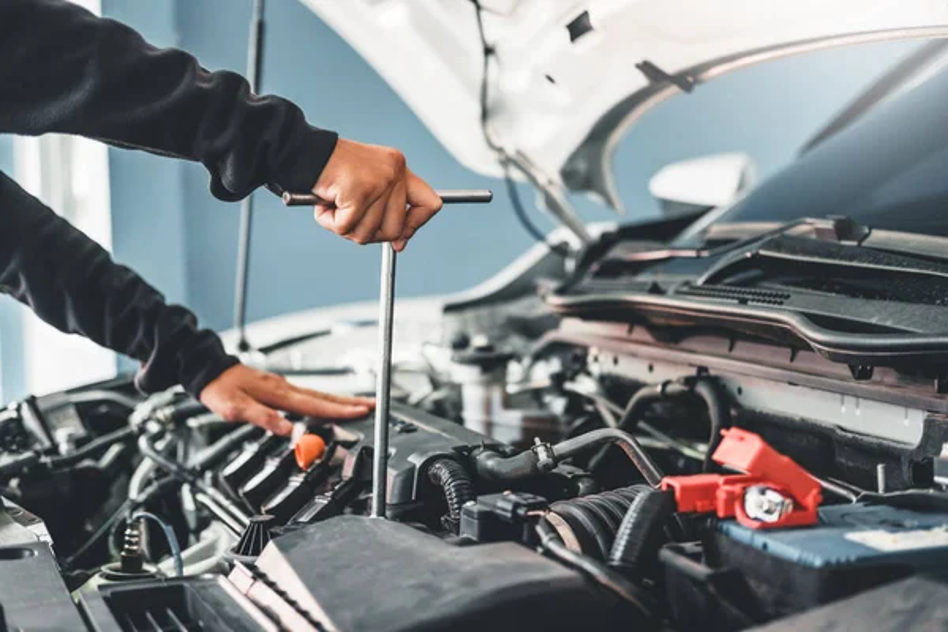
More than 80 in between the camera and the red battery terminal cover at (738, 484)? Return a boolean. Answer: false
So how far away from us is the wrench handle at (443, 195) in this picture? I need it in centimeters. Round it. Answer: The wrench handle at (443, 195) sits about 142 cm away.
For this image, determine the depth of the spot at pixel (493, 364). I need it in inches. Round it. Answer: It's roughly 76 in from the lens.
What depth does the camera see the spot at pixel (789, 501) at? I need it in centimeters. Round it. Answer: Roughly 111 cm.
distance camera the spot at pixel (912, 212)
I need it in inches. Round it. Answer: Looks like 61 in.
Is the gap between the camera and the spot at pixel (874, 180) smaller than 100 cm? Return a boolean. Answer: false
